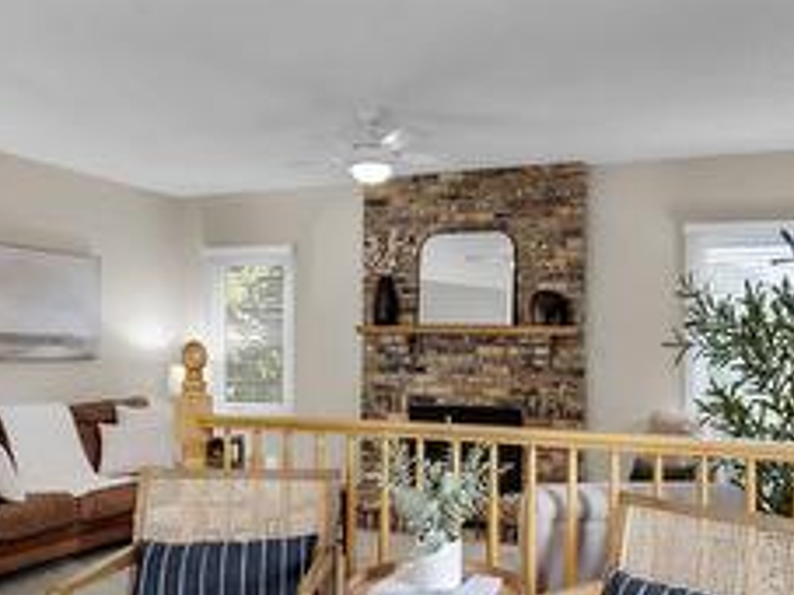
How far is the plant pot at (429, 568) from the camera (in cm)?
234.5
